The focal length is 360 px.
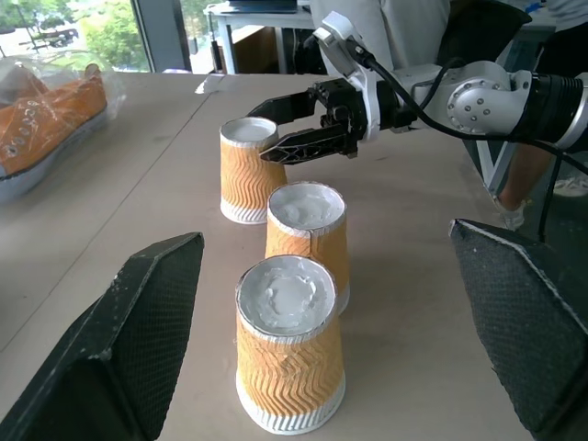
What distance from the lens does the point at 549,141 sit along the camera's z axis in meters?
0.32

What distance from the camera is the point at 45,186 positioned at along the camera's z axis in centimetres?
40.4

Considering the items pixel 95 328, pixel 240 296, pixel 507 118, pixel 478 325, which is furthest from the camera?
pixel 507 118

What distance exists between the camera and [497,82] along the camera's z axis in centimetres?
29.5

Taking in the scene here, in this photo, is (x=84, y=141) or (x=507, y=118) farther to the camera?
(x=84, y=141)

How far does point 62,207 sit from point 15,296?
4.65 inches

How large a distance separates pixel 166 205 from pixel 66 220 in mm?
99

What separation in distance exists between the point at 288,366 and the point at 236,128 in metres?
0.22

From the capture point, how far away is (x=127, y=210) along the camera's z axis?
1.219ft

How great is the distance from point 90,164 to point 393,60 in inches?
28.54

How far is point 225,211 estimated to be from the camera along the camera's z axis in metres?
0.35

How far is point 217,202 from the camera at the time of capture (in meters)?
0.38

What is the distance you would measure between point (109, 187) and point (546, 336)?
1.396 ft

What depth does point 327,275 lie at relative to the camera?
18.4 centimetres

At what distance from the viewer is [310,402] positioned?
0.643 ft

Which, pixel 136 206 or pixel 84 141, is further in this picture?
pixel 84 141

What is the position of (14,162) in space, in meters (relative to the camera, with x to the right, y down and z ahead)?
(-0.287, -0.060, 0.366)

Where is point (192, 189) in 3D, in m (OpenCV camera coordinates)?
(-0.112, -0.034, 0.398)

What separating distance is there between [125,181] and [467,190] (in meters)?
0.38

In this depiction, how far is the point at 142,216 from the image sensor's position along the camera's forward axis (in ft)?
1.20

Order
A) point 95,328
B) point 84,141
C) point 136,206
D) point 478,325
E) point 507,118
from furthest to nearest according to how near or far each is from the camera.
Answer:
point 84,141 → point 136,206 → point 507,118 → point 478,325 → point 95,328

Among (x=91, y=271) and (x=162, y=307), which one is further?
(x=91, y=271)

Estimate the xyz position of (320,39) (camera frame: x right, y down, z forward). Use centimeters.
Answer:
(2.0, -14.2, 28.3)
